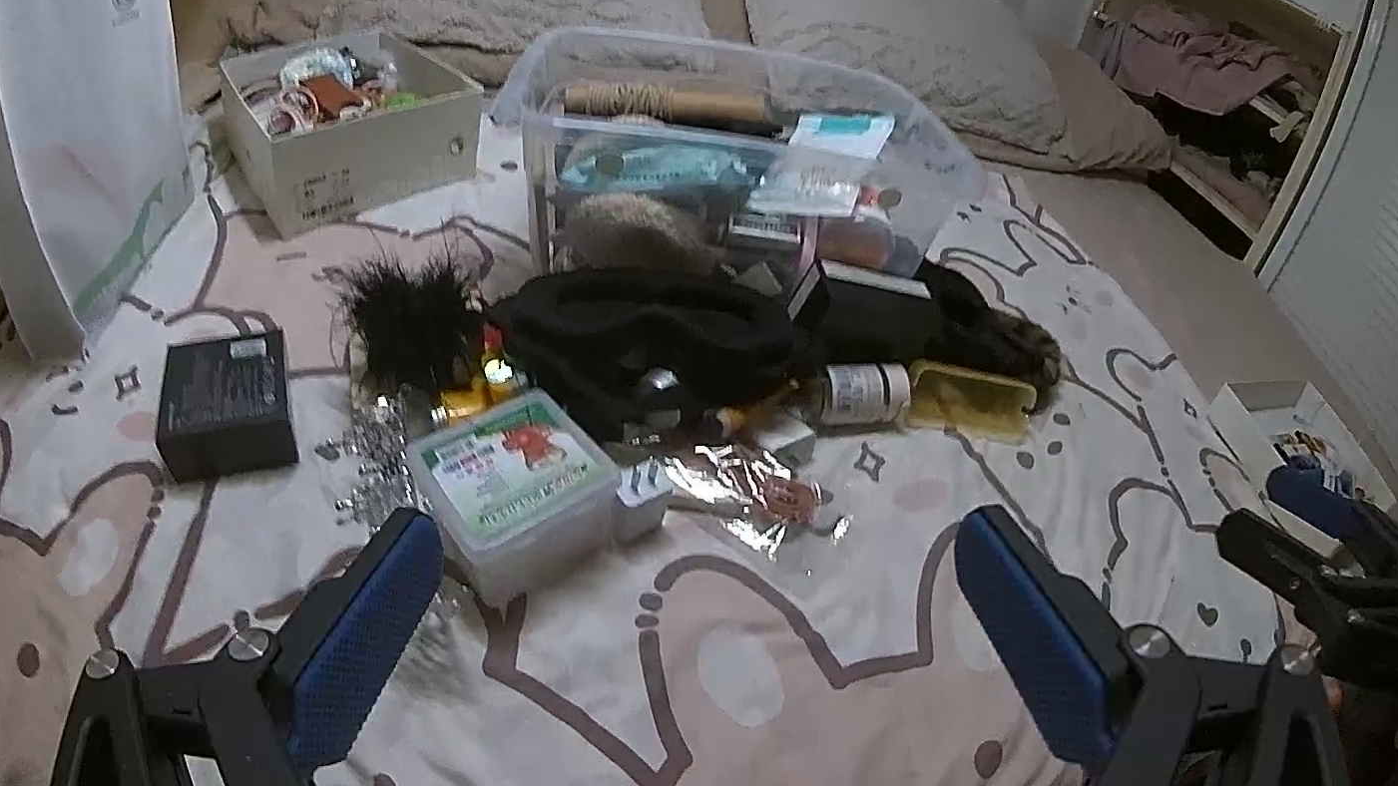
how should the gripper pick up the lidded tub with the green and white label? Grip opposite side walls, gently, keep it level.
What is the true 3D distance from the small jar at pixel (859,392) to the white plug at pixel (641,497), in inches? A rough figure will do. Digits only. 8
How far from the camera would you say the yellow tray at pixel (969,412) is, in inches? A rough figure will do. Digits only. 20
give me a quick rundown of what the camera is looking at A bed with a cartoon-print cover has a pile of mixed small items on it, including black boxes, a dark fuzzy fabric item, a labelled jar and shiny clear packaging. Behind the pile are a clear bin full of supplies and an open box of odds and ends. Blue-padded gripper fingers show at the bottom, with pillows at the back.
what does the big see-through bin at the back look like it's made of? It looks like clear plastic.
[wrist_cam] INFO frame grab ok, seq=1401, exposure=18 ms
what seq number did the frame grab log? The log shows seq 1401.
